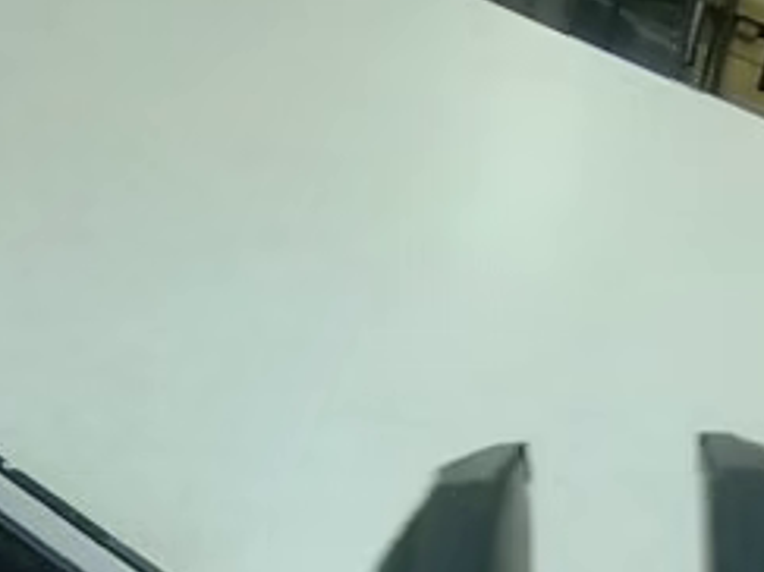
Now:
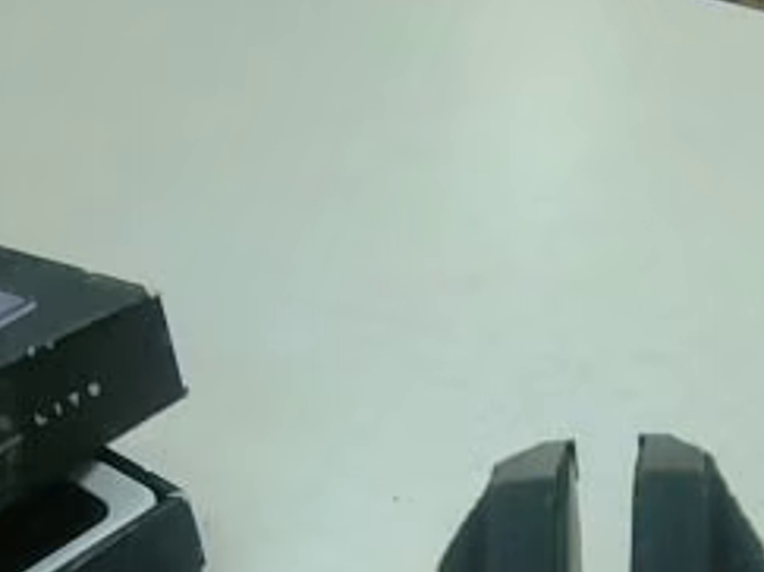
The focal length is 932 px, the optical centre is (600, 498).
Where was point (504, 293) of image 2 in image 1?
[514, 404]
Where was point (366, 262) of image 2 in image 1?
[384, 358]
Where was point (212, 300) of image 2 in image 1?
[237, 386]
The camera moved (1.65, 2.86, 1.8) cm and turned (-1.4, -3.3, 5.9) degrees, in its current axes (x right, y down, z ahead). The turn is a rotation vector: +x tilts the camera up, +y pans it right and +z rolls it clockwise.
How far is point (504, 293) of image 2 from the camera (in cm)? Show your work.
Match in image 1: (514, 404)
Lens distortion: small
Without the rotation = (514, 404) rotated by (1.4, 3.3, -5.9) degrees = (557, 388)
Shift in y = 388 - 293 = 95 px
Pixels from centre = 388 - 498 = -110 px
Depth = (focal length * move down - pixels from centre * move ahead) / shift = (932 * 2.86 - (-110) * 1.8) / 95 = (2665.52 - (-198)) / 95 = 2863.52 / 95 = 30.1 cm
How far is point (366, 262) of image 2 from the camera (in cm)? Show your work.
Match in image 1: (384, 358)
Lens distortion: small
Without the rotation = (384, 358) rotated by (1.4, 3.3, -5.9) degrees = (425, 357)
Shift in y = 357 - 262 = 95 px
Pixels from centre = 357 - 498 = -141 px
Depth = (focal length * move down - pixels from centre * move ahead) / shift = (932 * 2.86 - (-141) * 1.8) / 95 = (2665.52 - (-253.8)) / 95 = 2919.32 / 95 = 30.7 cm
